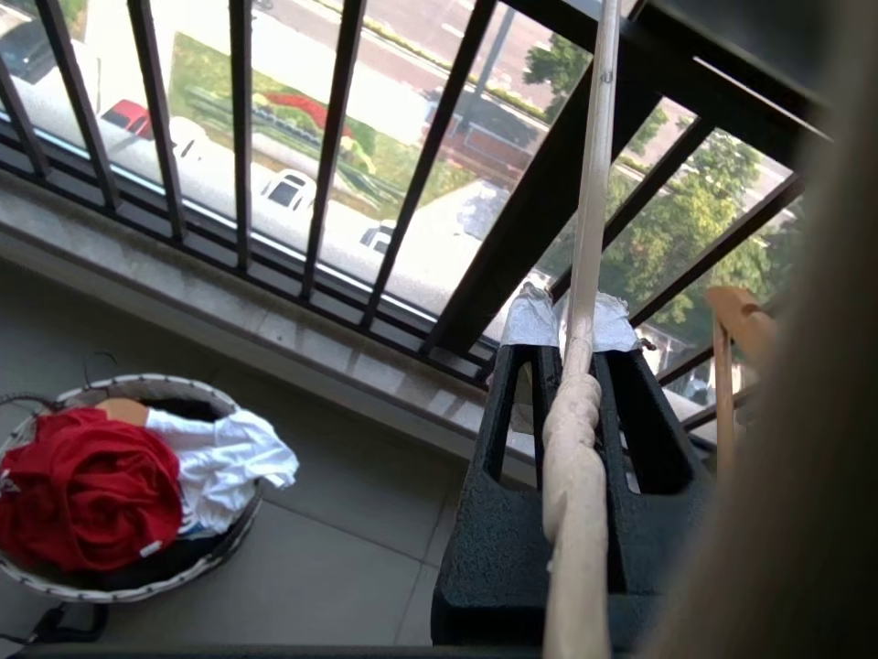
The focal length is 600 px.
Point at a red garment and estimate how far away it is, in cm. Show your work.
Pixel: (91, 511)
Opposite edges: (66, 570), (113, 420)
Apparent size = sqrt((113 - 66)^2 + (570 - 420)^2) = 157 px
Physical size: about 21.8 cm
Depth = focal length * physical size / apparent size = 600 * 21.8 / 157 = 83.3 cm
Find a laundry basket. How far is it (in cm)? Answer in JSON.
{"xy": [185, 396], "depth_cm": 103.8}
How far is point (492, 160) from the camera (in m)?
0.839
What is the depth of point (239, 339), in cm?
120.8
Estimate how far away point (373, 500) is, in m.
1.357
